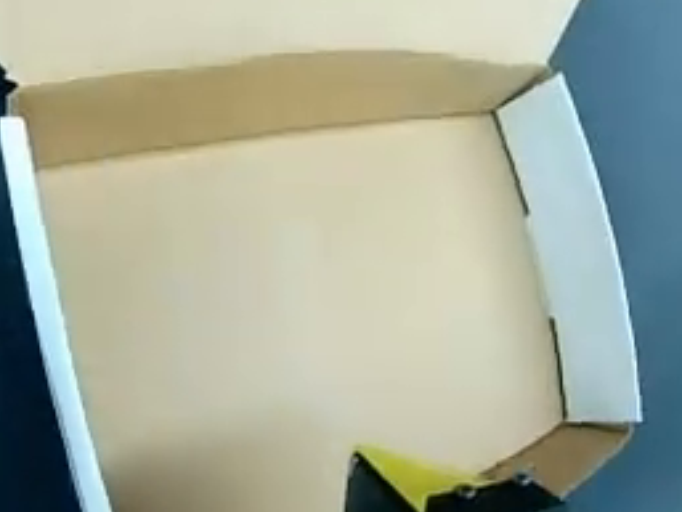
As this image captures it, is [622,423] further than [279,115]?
Yes

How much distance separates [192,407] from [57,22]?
10.6cm

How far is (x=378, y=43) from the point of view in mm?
150

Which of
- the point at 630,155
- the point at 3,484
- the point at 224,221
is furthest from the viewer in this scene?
the point at 630,155

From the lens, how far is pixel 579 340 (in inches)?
8.36

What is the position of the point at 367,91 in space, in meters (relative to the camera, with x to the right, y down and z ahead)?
(0.010, -0.050, 0.170)

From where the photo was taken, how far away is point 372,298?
182 millimetres

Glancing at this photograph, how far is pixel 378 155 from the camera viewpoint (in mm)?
192

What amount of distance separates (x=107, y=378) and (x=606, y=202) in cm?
24.4

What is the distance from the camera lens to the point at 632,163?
287mm

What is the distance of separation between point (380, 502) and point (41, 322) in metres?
0.074

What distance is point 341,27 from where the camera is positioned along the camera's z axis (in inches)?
5.58

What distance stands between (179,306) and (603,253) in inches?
6.06

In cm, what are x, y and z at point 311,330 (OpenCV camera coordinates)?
(-0.8, 2.2, 16.9)

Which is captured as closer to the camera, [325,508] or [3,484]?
[3,484]

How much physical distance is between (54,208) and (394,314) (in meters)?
0.111

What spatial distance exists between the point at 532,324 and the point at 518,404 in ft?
0.104

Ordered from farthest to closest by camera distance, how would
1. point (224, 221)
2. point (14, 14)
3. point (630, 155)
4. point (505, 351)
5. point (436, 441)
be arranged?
point (630, 155) → point (505, 351) → point (436, 441) → point (224, 221) → point (14, 14)

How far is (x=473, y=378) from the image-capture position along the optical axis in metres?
0.200

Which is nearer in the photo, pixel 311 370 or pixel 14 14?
pixel 14 14

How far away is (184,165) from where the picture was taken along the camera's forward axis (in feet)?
0.514

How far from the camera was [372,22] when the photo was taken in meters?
0.147

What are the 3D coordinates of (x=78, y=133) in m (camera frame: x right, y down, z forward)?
(-0.066, -0.032, 0.129)
